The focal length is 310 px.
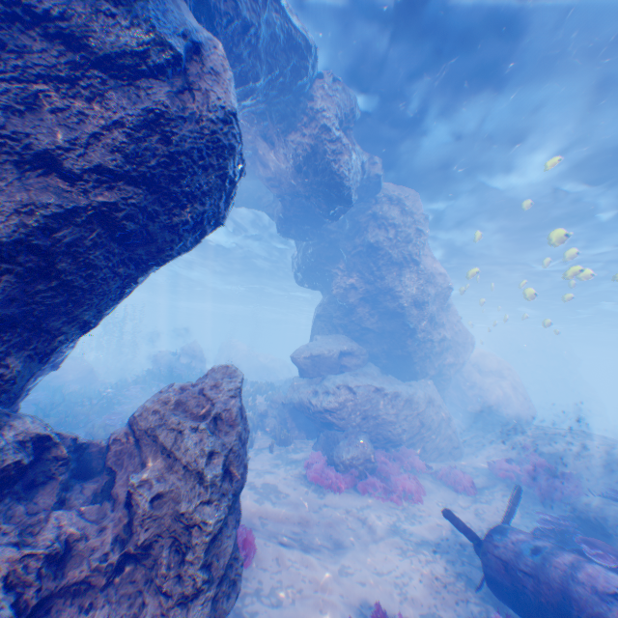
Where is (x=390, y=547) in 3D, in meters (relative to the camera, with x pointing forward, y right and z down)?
(8.09, 2.14, 6.23)

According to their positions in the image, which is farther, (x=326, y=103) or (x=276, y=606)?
(x=326, y=103)

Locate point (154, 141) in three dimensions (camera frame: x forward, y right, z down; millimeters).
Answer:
(4133, -2073, -2241)

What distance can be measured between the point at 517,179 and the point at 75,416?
21.6 meters

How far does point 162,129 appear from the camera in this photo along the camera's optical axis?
415 centimetres

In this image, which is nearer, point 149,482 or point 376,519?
point 149,482

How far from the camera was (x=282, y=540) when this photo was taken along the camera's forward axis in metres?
7.39

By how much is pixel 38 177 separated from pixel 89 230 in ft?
2.40

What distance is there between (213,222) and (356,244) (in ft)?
34.5

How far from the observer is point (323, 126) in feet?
29.8

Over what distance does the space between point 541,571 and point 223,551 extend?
5.76m

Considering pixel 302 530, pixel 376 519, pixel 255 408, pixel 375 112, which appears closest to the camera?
pixel 302 530

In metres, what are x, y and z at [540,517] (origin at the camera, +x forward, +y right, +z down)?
(9.72, 7.27, 6.54)

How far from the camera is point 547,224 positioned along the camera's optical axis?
16.9m

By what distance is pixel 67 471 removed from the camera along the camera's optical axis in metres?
4.62

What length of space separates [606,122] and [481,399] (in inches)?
656

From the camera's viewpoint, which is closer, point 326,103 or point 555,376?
point 326,103

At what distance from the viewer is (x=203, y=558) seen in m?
4.09

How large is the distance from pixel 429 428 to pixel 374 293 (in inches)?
264

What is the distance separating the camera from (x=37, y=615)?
3488 mm

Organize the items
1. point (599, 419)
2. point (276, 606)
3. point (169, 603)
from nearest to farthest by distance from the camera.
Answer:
point (169, 603), point (276, 606), point (599, 419)

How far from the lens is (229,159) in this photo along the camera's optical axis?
5.02m

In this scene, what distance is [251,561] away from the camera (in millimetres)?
6426
